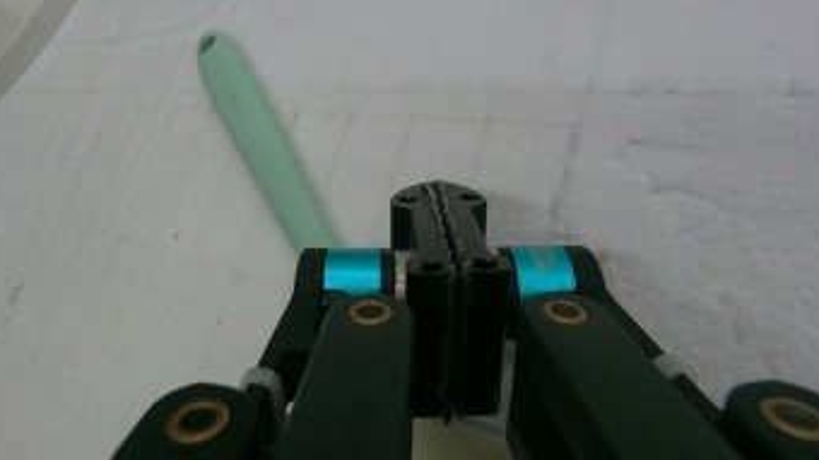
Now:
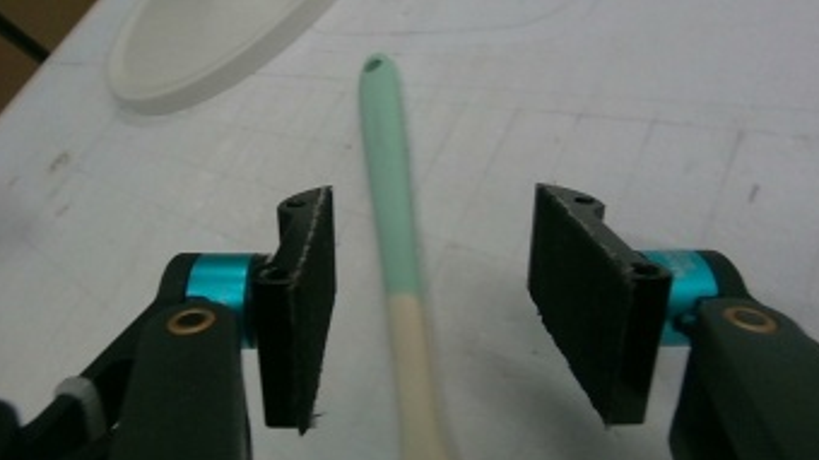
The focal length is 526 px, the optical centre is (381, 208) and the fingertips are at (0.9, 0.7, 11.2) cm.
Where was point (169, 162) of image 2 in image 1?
out of view
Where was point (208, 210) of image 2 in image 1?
out of view
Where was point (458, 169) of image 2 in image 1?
[131, 170]
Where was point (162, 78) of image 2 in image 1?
out of view
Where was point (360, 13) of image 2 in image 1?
[87, 20]
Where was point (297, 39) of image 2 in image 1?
[41, 51]
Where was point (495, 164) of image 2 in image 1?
[153, 162]
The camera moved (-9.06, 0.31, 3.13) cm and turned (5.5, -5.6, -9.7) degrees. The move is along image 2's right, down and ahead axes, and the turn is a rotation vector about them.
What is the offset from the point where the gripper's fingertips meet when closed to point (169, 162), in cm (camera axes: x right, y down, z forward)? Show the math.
In image 1: out of view, so can't triangulate
Depth by eye ≈ 25.4 cm
Right of the camera = (x − centre x) × depth / focal length = (169 − 381) × 25.4 / 526 = -10.2 cm
Down from the camera = (y − centre y) × depth / focal length = (162 − 208) × 25.4 / 526 = -2.2 cm
Offset = (right, down, depth) − fingertips = (-10.2, -2.2, 25.4) − (0.9, 0.7, 11.2) = (-11.1, -2.9, 14.2) cm
Is that point where the fingertips would close? no
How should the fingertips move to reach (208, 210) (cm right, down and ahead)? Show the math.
In image 1: out of view, so can't triangulate
Depth by eye ≈ 21.5 cm
Right of the camera = (x − centre x) × depth / focal length = (208 − 381) × 21.5 / 526 = -7.1 cm
Down from the camera = (y − centre y) × depth / focal length = (210 − 208) × 21.5 / 526 = 0.1 cm
Offset = (right, down, depth) − fingertips = (-7.1, 0.1, 21.5) − (0.9, 0.7, 11.2) = (-8.0, -0.6, 10.3) cm
Is that point where the fingertips would close? no
